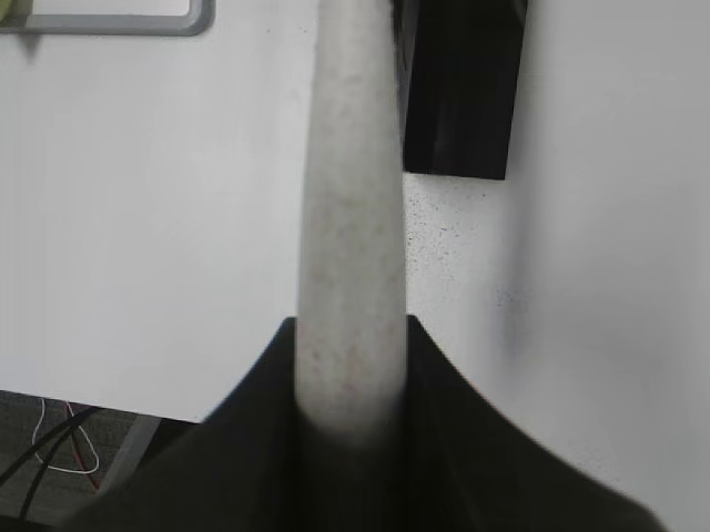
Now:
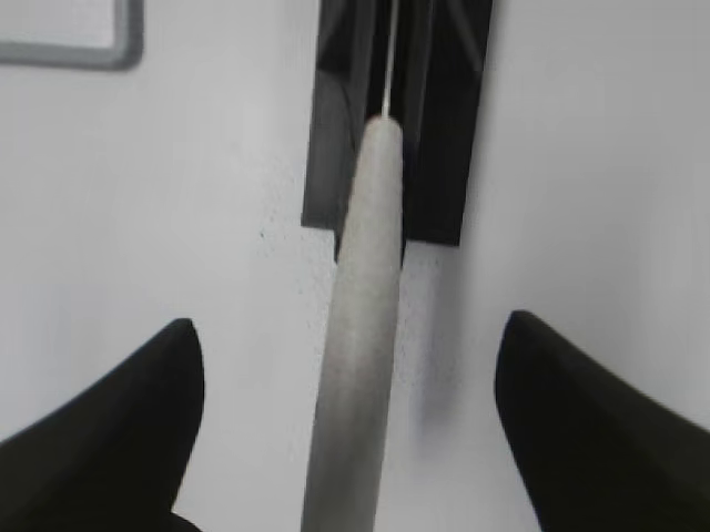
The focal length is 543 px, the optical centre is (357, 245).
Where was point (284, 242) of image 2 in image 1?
hidden
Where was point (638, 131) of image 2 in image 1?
[690, 35]
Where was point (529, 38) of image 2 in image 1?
out of view
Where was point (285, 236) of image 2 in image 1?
hidden
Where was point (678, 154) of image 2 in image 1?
out of view
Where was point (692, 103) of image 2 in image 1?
out of view
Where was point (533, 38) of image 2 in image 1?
out of view
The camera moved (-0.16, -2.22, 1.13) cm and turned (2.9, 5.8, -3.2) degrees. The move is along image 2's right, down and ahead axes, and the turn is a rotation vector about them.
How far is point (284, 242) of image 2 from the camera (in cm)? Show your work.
In image 1: hidden, so can't triangulate
Estimated depth ≈ 28.7 cm
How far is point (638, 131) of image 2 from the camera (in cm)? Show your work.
In image 1: (690, 35)
Lens distortion: small
With the camera's turn undone = (690, 35) rotated by (-2.9, -5.8, 3.2) degrees = (623, 92)
Disparity in y = 92 - 131 = -39 px
Pixels from centre = 92 - 245 = -153 px
Depth = (focal length · move down - pixels from centre · move ahead) / disparity = (543 · (-2.22) - (-153) · 1.13) / (-39) = (-1205.46 - (-172.89)) / (-39) = -1032.57 / (-39) = 26.5 cm
